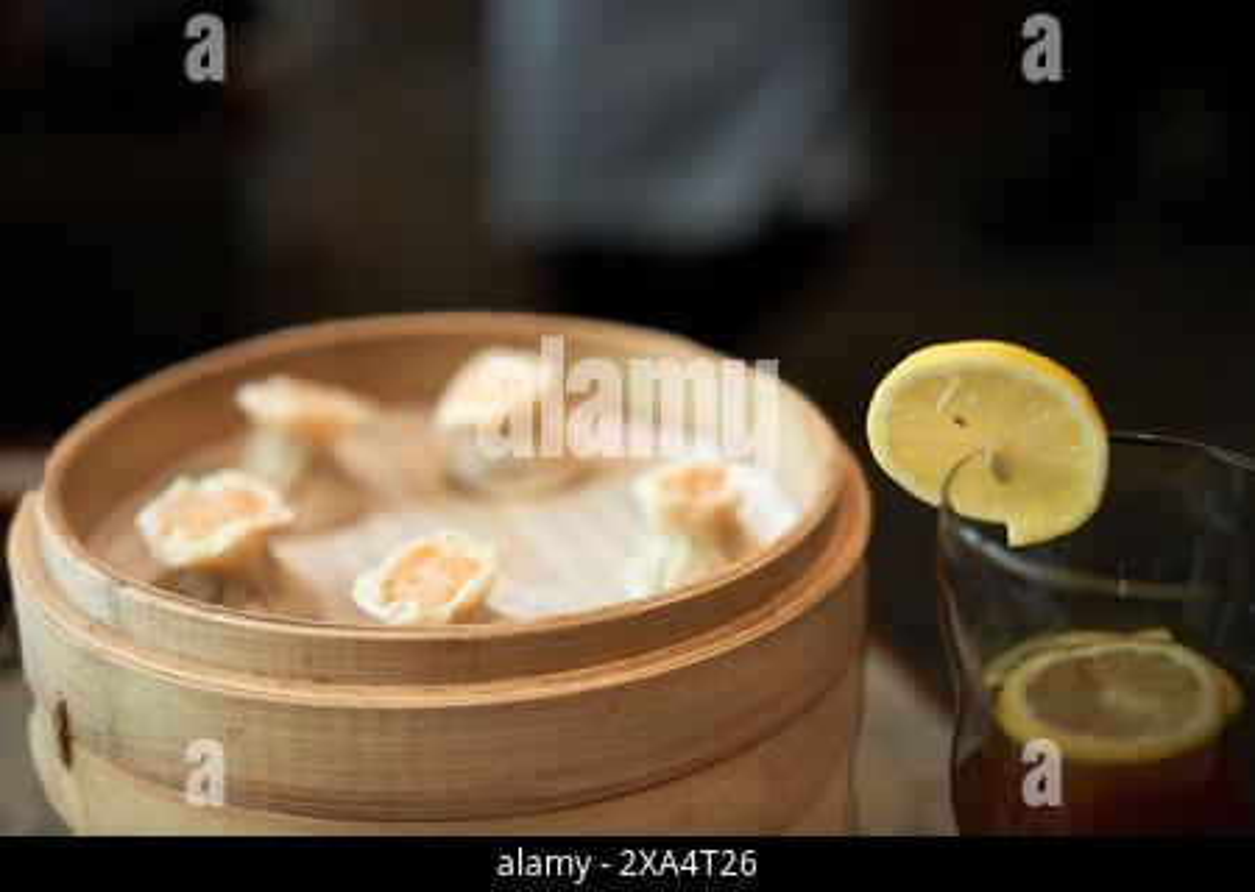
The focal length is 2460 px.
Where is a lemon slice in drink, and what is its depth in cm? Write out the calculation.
Pixel: (1114, 701)
Endpoints: (999, 701), (1225, 703)
Size in the image = sqrt((1225 - 999)**2 + (703 - 701)**2) = 226 px
Real size ~ 5.3 cm
Depth = focal length * real size / size in the image = 2460 * 5.3 / 226 = 57.7 cm
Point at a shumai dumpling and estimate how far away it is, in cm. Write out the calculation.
Pixel: (213, 533)
Endpoints: (151, 553), (288, 508)
Size in the image = sqrt((288 - 151)**2 + (553 - 508)**2) = 144 px
Real size ~ 4.0 cm
Depth = focal length * real size / size in the image = 2460 * 4.0 / 144 = 68.3 cm
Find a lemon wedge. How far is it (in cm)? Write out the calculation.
Pixel: (994, 436)
Endpoints: (877, 388), (1105, 483)
Size in the image = sqrt((1105 - 877)**2 + (483 - 388)**2) = 247 px
Real size ~ 5.9 cm
Depth = focal length * real size / size in the image = 2460 * 5.9 / 247 = 58.8 cm
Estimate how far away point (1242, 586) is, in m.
0.60
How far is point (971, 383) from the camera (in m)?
0.58
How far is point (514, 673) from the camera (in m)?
0.58
